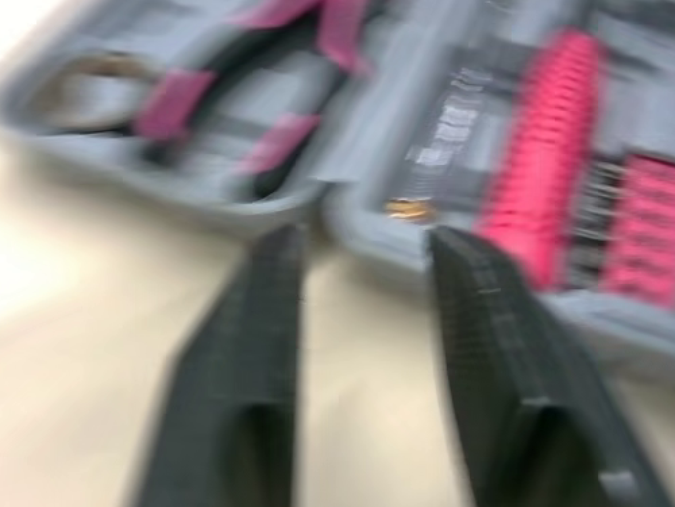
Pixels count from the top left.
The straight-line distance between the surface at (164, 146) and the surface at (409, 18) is 0.092 m.
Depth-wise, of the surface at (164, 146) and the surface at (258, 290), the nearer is the surface at (258, 290).
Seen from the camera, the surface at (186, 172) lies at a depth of 0.156 m.
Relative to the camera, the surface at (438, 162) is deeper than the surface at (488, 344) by 0.081 m.
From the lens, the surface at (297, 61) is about 0.181 m away.
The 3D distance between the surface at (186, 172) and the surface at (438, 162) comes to 0.073 m.
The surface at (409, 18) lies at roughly 0.178 m from the camera.
